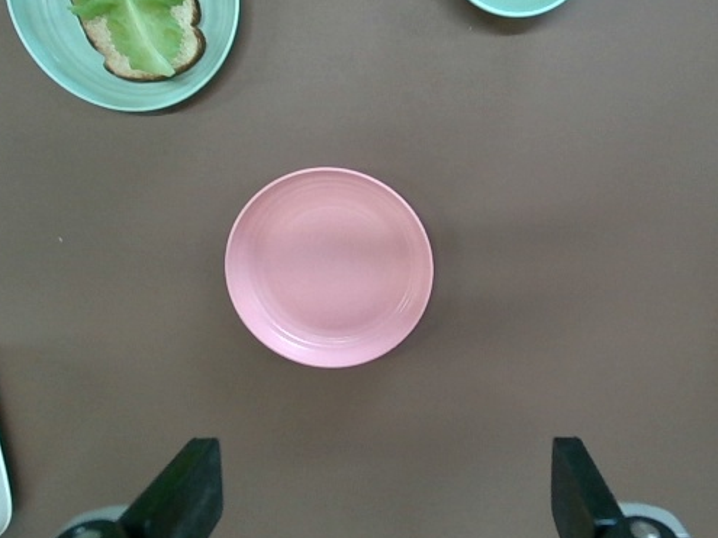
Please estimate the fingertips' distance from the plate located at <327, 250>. 0.406 metres.
